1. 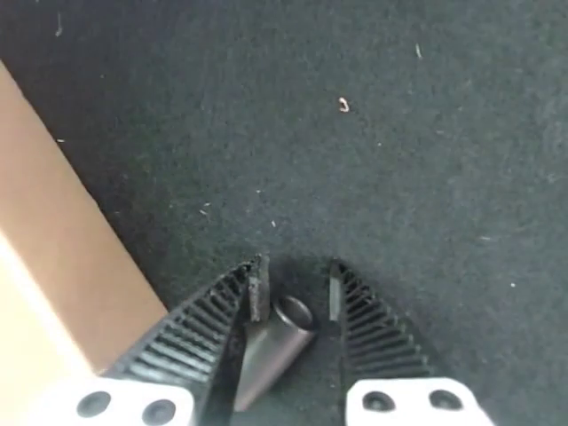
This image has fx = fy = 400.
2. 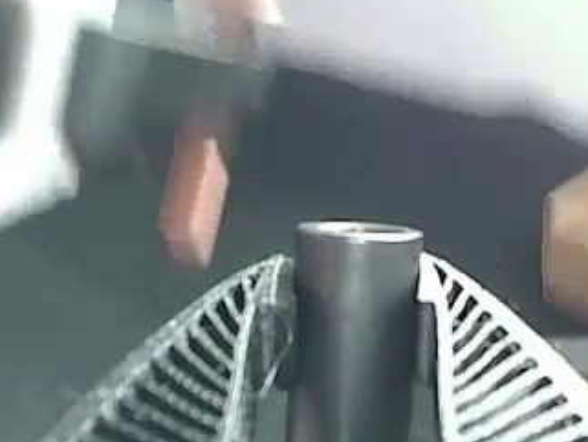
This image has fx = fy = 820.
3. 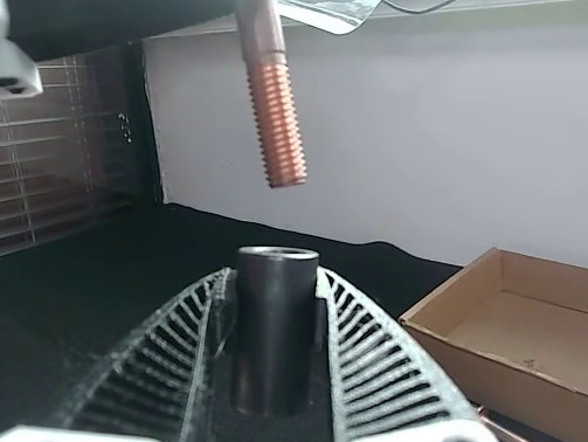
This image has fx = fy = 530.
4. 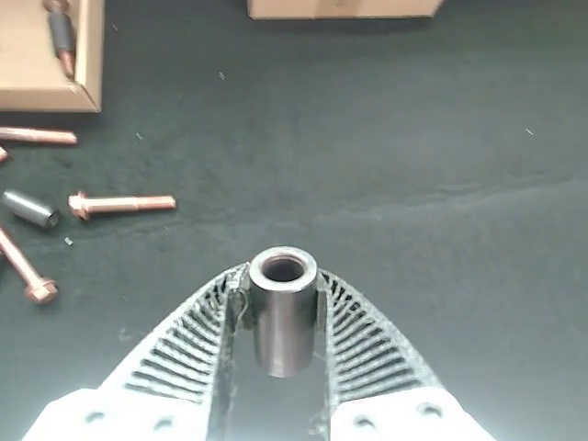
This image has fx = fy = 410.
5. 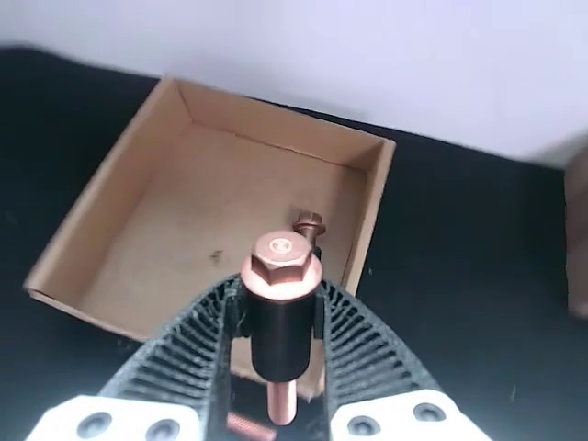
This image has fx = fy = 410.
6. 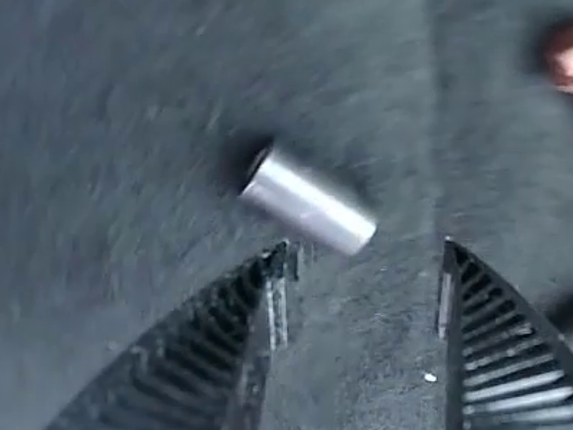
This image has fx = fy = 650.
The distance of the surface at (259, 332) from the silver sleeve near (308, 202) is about 2.3 inches.
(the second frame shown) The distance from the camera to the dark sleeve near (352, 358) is 5.0 inches.
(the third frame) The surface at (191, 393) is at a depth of 3.7 inches.
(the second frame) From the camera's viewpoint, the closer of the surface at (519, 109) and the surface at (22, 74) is the surface at (22, 74).
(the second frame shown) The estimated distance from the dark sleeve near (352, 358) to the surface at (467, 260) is 11.2 inches.
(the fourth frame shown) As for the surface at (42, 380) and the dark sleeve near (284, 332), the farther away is the surface at (42, 380).
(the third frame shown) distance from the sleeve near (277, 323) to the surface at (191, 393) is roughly 1.4 inches
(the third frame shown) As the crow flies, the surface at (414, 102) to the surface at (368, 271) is 6.8 inches.
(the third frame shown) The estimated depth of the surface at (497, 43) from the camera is 17.2 inches.
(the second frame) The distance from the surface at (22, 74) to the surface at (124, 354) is 8.1 inches.
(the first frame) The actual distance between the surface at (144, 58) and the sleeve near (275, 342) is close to 4.2 inches.
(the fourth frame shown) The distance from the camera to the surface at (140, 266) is 12.7 inches.
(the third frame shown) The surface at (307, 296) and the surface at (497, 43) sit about 15.3 inches from each other.
